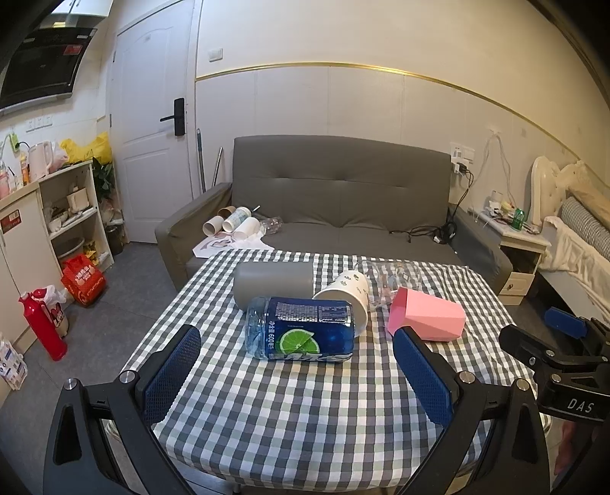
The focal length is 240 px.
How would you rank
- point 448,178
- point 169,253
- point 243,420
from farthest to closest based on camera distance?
point 448,178
point 169,253
point 243,420

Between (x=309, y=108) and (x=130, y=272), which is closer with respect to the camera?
(x=309, y=108)

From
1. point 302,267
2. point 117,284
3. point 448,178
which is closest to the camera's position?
point 302,267

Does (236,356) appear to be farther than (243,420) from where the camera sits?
Yes

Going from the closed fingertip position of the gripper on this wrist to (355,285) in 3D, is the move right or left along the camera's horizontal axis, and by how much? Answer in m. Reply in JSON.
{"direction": "right", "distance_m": 0.073}

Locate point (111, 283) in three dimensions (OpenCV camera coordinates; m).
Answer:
(-1.264, 0.152, 1.237)

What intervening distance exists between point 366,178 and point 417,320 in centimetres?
98.6

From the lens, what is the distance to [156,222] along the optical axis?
5.155ft

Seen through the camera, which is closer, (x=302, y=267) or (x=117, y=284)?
(x=302, y=267)

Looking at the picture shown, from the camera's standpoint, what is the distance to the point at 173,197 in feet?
4.740

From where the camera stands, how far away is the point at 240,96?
1.066 m

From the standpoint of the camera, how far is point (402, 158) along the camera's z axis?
1016 mm

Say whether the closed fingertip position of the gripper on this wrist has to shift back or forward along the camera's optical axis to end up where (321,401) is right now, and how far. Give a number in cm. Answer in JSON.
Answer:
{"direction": "forward", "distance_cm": 7.8}

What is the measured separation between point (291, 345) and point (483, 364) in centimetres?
26.0

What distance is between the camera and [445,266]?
1.419ft

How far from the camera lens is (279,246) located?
95.9cm

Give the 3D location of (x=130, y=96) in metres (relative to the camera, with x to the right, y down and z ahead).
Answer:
(-1.240, -1.228, 1.085)

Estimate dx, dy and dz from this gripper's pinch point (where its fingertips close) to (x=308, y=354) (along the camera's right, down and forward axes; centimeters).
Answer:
(1.3, 5.9, 9.3)

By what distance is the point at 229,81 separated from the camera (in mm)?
1024

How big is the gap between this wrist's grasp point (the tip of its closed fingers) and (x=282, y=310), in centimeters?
10.6

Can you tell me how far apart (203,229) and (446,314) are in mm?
1024

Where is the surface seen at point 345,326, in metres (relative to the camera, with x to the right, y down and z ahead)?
(0.049, 0.065, 0.223)

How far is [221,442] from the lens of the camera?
162mm

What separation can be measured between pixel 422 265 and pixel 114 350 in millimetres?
1237

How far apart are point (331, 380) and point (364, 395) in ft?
0.133

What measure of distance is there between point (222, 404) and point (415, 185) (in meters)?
1.208

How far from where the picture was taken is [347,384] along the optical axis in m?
0.226
